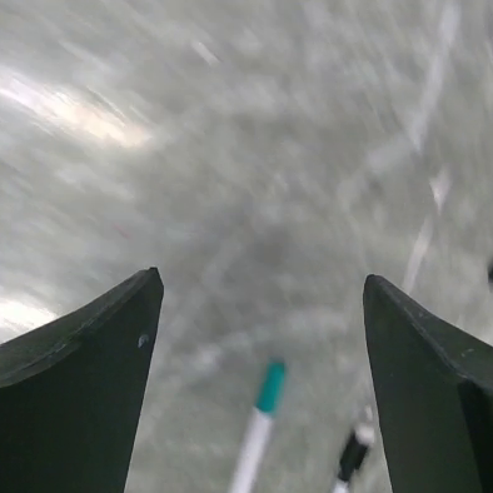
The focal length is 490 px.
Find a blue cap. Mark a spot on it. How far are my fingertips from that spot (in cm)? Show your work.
Where the fingertips would meet: at (262, 284), depth ~ 14.9 cm
Blue cap: at (277, 372), depth ~ 30.7 cm
Forward = object depth - fingertip depth = 30.7 - 14.9 = 15.8 cm
Right of the fingertips ~ 0.3 cm
Down from the fingertips ~ 7.4 cm
Total distance = sqrt(forward**2 + right**2 + down**2) = sqrt(15.8**2 + 0.3**2 + 7.4**2) = 17.4 cm
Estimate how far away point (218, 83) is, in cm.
28.4
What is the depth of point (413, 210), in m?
0.330
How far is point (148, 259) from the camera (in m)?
0.282
